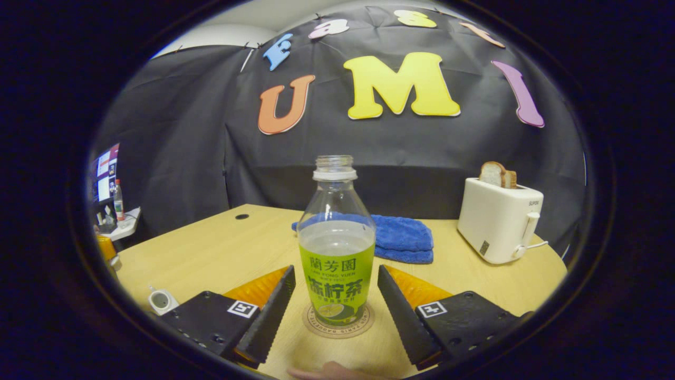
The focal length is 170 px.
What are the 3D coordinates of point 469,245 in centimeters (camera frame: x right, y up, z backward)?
(29.9, -13.3, -29.2)

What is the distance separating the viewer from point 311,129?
0.582 metres

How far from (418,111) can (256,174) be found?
739 millimetres

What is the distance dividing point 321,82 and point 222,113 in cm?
73.8

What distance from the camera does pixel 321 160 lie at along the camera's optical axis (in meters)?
0.119

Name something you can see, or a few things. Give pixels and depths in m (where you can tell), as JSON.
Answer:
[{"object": "teapot", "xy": [161, 301]}, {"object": "white toaster", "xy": [498, 227]}, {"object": "folded blue cloth", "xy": [403, 240], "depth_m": 0.306}, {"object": "green-labelled water bottle", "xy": [336, 248]}, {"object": "round coaster", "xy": [316, 328]}]

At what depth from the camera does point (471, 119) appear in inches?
12.64

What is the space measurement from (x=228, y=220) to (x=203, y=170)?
0.530 metres

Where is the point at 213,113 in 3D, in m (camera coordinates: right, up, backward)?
(-0.810, 0.593, -0.736)

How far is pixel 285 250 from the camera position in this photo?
0.339m

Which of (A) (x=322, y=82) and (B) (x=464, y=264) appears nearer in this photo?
(B) (x=464, y=264)

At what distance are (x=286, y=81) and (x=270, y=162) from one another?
0.472 metres

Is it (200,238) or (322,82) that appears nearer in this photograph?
(200,238)

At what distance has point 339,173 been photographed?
0.115 meters

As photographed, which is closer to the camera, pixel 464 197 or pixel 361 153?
pixel 464 197

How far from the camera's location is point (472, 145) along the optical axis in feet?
1.123

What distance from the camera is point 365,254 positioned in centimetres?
11.1

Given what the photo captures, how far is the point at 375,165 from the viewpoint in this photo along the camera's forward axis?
490mm
